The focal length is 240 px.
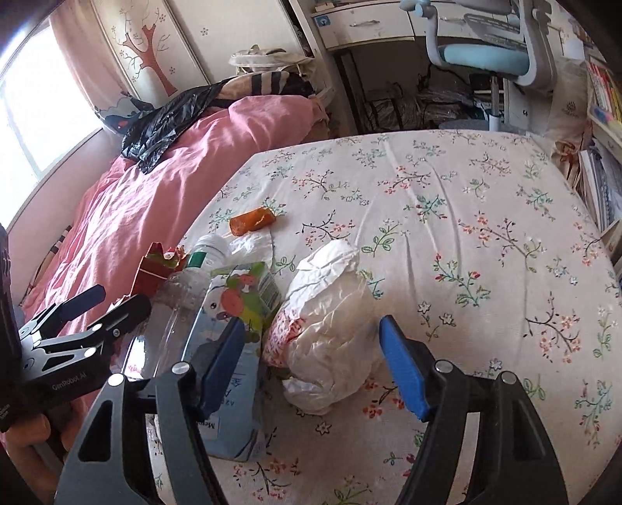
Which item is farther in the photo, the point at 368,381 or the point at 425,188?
the point at 425,188

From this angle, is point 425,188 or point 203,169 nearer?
point 425,188

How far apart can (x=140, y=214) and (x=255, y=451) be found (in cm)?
38.4

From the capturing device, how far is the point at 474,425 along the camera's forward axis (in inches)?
3.33

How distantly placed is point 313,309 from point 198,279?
94mm

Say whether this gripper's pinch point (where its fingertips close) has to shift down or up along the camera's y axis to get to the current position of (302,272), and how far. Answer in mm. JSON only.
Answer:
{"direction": "up", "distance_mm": 30}

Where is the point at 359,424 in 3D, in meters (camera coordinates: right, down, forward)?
(0.028, 0.093, 0.112)

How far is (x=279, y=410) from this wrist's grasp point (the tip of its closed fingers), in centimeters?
6.3

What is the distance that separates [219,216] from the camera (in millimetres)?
308

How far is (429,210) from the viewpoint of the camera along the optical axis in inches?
7.71

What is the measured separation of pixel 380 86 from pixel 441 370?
1.70 meters

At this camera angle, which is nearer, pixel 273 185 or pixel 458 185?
pixel 458 185

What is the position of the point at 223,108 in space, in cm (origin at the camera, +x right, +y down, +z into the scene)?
(-26.8, -47.0, 59.3)

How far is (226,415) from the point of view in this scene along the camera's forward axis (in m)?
0.09

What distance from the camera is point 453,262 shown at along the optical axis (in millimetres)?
156

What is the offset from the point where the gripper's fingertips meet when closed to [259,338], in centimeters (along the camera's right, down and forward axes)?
(-3.1, 0.9, 0.4)

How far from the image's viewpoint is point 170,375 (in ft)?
0.22

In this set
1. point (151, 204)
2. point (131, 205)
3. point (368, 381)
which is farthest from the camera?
point (131, 205)

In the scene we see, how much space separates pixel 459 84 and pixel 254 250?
1.62 m

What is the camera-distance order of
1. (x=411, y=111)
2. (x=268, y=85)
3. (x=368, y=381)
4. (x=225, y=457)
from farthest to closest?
1. (x=411, y=111)
2. (x=268, y=85)
3. (x=368, y=381)
4. (x=225, y=457)

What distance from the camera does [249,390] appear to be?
0.11 metres

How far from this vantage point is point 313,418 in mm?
123

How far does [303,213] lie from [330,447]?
21.3 cm

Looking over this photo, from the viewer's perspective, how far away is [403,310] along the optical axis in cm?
15.0

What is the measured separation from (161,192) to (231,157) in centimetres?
14.9

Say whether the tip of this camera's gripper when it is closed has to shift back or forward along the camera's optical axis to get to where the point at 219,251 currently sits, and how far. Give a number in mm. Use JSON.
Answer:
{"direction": "forward", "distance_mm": 77}

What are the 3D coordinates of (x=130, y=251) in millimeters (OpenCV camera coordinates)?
(-261, -14, 275)
